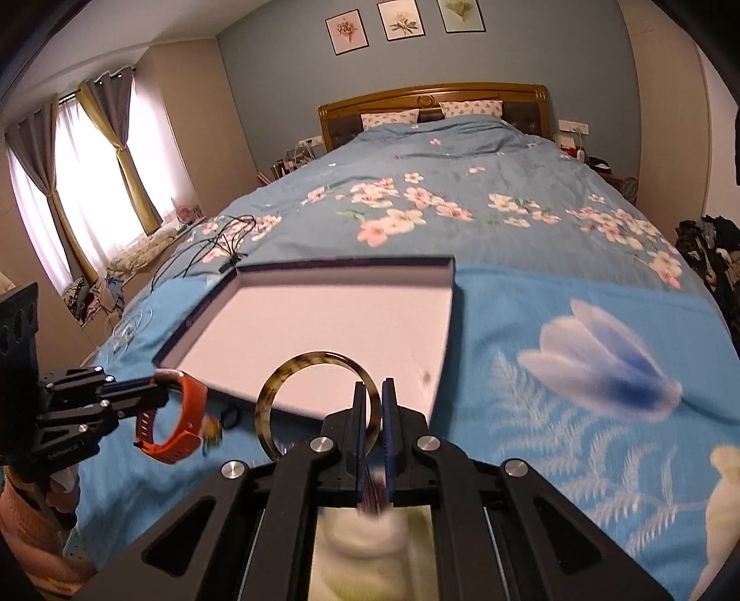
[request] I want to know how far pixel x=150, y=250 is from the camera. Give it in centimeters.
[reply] Pixel x=150, y=250 sits about 167.5 centimeters away.
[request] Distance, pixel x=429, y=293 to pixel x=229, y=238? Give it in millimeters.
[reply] My estimate is 875 millimeters.
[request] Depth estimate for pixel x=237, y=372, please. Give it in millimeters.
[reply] The camera is 253 millimeters from pixel x=237, y=372.
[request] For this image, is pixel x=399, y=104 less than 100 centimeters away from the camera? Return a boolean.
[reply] False
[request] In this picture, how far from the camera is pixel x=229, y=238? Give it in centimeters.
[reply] Estimated at 89.4 centimeters.
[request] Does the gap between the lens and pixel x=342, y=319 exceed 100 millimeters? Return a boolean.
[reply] True
